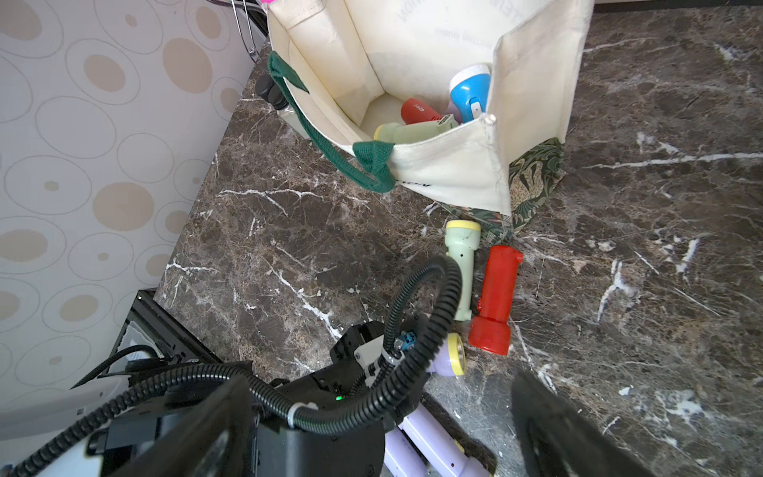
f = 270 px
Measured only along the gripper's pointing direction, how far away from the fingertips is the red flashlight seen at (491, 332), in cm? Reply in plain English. Only counting the approach direction, the red flashlight seen at (491, 332) is forward of the fingertip plane by 16.8cm.
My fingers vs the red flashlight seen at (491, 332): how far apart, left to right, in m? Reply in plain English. Measured sideways from the fingers, the position of the red flashlight seen at (491, 332) is 0.126m right.
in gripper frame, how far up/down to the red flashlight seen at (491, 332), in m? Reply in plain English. The gripper's vertical error to the red flashlight seen at (491, 332), expressed in its own frame, is 0.141m down.
